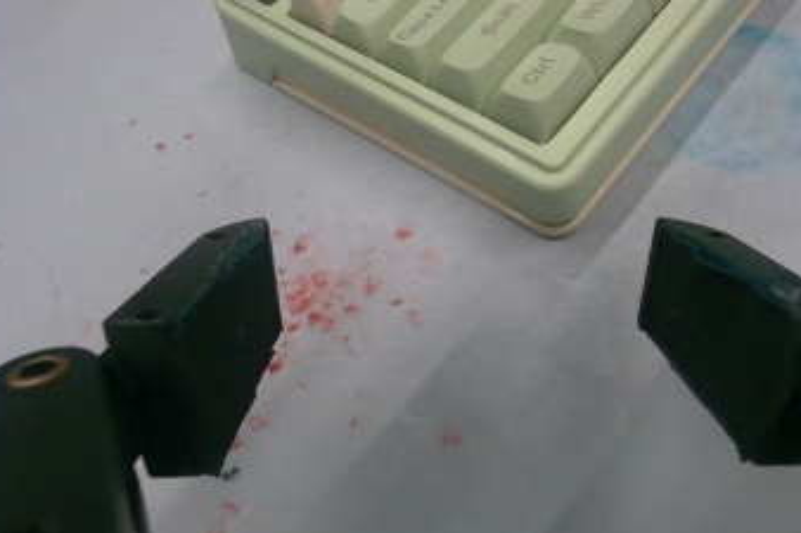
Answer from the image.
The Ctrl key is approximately 0.9 inches in width.
